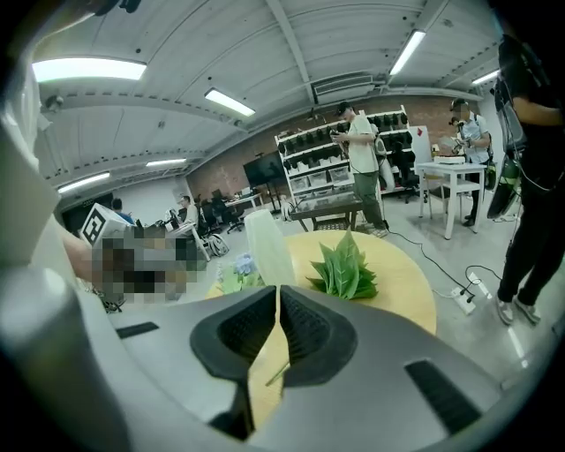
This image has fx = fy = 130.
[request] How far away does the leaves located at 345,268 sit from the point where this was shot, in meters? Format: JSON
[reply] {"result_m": 0.198}
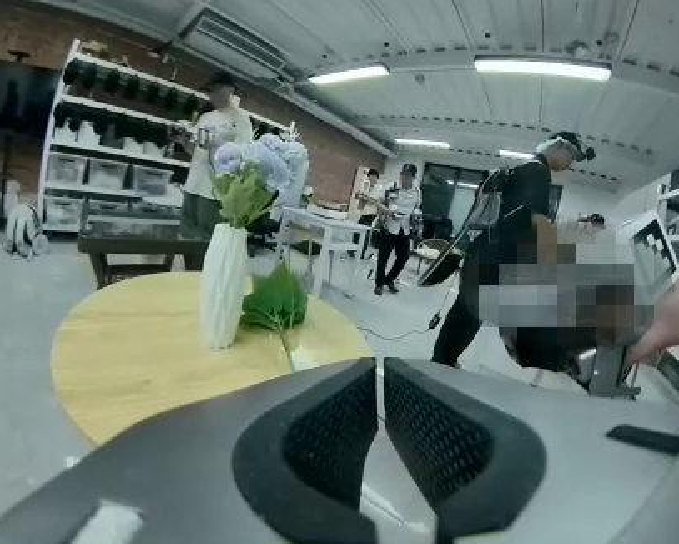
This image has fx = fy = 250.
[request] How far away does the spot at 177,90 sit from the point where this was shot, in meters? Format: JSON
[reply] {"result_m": 2.233}
